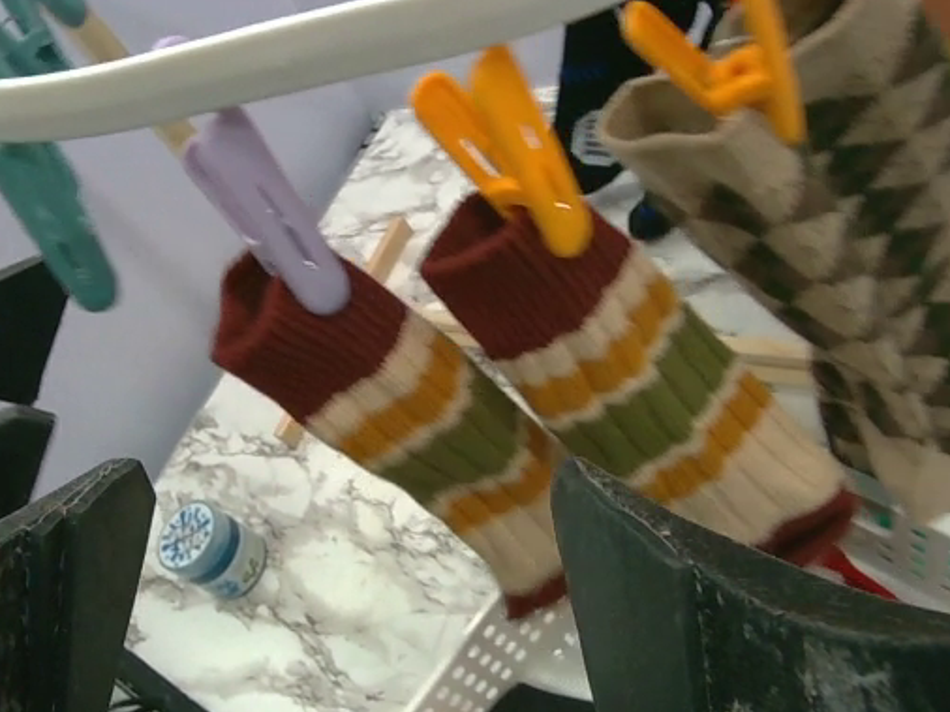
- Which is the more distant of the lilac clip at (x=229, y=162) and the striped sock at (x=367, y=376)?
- The striped sock lies farther out.
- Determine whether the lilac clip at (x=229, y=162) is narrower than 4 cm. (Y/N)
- Y
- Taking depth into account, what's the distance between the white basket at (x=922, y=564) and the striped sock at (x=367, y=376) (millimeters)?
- That's roughly 321 mm.
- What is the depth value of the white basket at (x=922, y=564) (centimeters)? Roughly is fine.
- About 36 cm from the camera.
